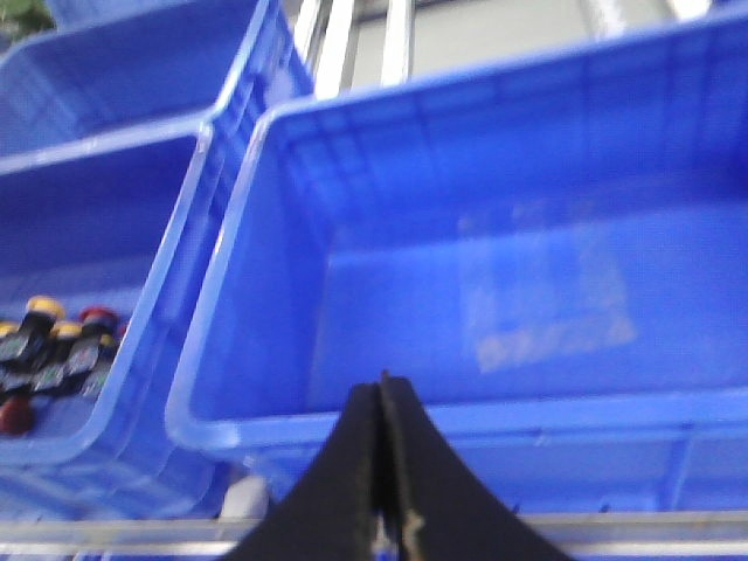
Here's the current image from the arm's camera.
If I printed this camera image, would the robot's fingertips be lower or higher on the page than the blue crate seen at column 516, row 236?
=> Lower
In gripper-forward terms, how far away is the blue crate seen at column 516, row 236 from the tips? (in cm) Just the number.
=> 41.5
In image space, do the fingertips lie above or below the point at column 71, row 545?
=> Above
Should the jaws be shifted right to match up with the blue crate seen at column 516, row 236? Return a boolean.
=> True
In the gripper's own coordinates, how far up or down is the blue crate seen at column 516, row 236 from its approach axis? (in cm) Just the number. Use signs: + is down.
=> 9.1
